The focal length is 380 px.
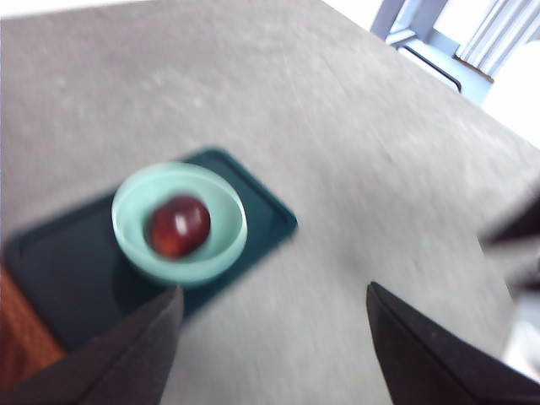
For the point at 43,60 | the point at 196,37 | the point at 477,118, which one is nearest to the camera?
the point at 43,60

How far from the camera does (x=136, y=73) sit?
56.9 cm

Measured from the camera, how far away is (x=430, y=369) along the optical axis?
81mm

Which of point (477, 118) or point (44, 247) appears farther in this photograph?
point (477, 118)

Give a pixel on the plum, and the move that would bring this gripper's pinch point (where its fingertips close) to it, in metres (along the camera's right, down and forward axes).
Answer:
[179, 225], offset (-0.090, -0.009, 0.228)

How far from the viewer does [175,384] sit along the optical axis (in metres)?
0.321

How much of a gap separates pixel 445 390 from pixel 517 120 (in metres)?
1.376

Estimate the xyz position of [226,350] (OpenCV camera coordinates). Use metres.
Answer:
(-0.046, 0.135, 0.351)

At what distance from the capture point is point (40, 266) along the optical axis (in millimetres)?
346

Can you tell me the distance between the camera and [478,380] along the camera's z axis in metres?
0.071

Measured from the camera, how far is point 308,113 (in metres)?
0.635

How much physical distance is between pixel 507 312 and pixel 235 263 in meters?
0.348

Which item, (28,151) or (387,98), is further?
(387,98)

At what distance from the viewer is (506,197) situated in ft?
2.127

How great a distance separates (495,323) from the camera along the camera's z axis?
0.464 metres

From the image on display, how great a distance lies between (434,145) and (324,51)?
0.302 m

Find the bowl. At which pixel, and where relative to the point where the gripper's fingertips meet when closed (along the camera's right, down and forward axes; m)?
(126, 220), offset (-0.144, -0.013, 0.246)

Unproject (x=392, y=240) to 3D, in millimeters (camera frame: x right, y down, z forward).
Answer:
(153, 49, 503)

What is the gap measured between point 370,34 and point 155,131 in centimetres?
65.2
